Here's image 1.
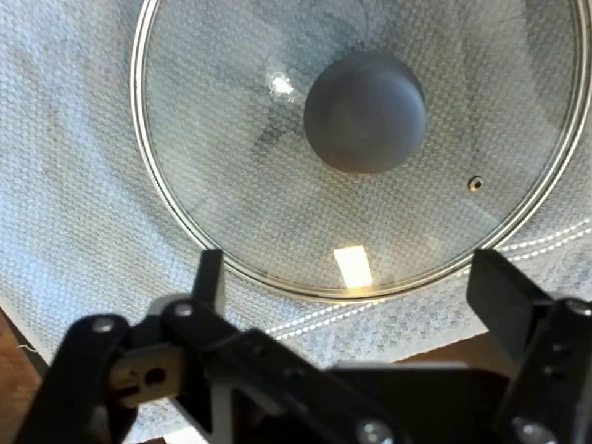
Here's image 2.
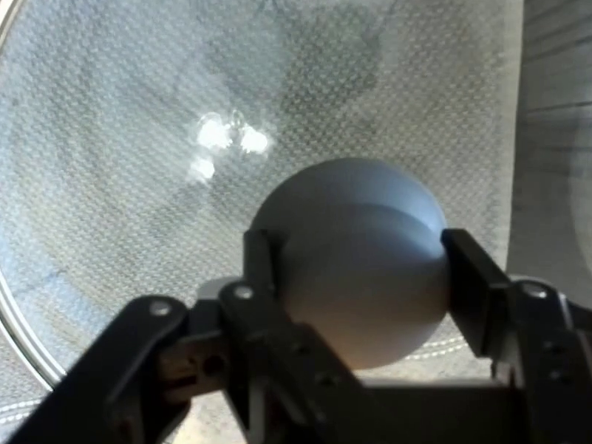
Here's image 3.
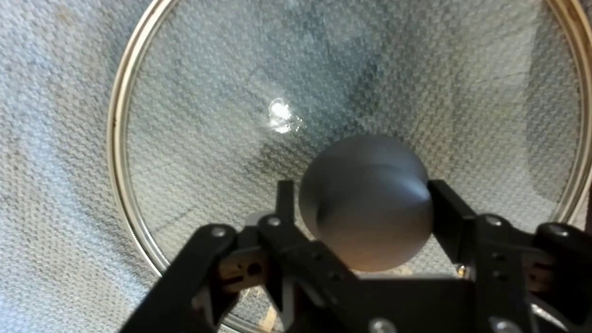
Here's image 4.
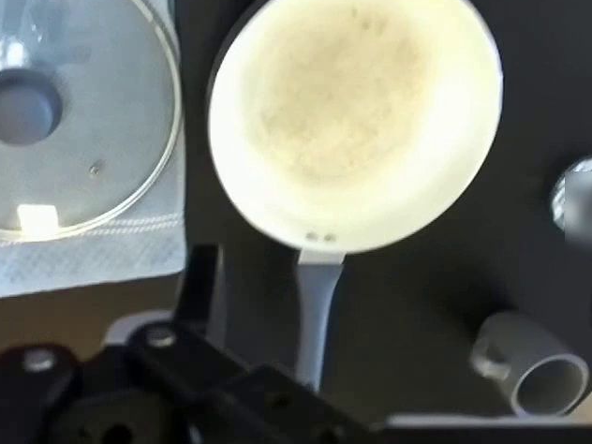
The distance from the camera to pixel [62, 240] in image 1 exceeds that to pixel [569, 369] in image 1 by eight inches.
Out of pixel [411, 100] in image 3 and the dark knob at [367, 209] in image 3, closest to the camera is the dark knob at [367, 209] in image 3.
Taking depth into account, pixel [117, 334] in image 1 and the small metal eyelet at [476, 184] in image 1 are ten inches apart.
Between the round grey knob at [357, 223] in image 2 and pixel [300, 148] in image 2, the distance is six inches.
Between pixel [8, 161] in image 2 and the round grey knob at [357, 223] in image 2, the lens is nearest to the round grey knob at [357, 223] in image 2.
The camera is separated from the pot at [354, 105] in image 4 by twenty-seven inches.
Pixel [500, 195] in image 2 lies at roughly twelve inches from the camera.
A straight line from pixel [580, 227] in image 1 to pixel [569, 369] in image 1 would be ten inches long.
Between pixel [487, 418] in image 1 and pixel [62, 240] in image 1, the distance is twelve inches.
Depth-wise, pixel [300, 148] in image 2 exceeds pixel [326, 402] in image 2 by eight inches.
